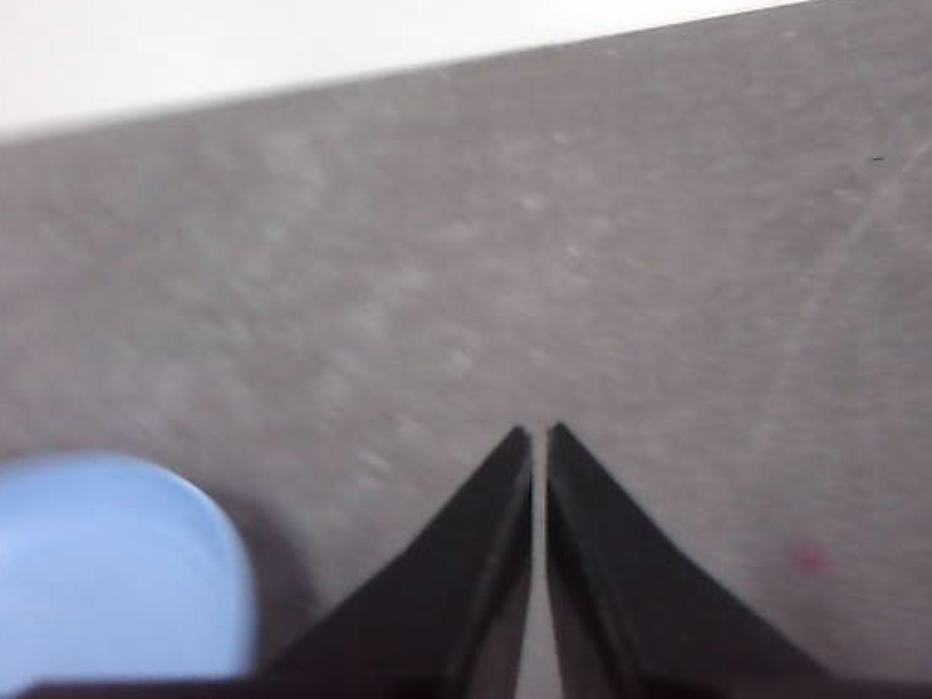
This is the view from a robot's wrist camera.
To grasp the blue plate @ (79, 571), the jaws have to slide left.
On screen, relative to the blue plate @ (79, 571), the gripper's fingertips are higher.
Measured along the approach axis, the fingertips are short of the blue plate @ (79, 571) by 132 mm.
